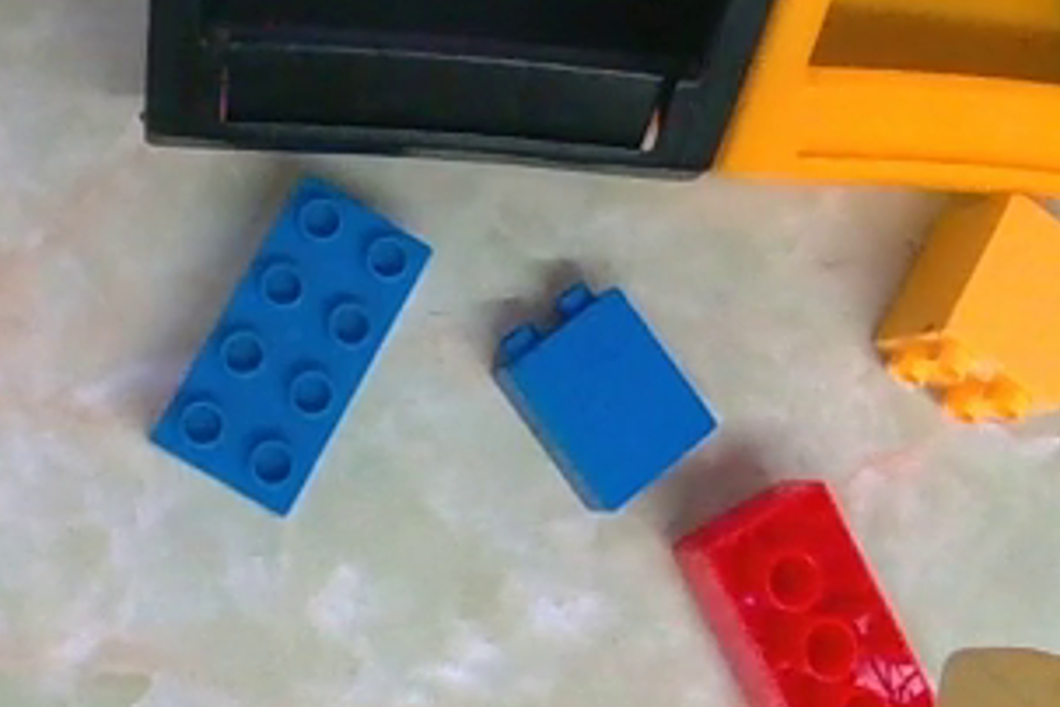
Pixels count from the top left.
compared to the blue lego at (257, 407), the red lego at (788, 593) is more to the right in this shot.
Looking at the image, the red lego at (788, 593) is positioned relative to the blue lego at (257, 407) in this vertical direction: down.
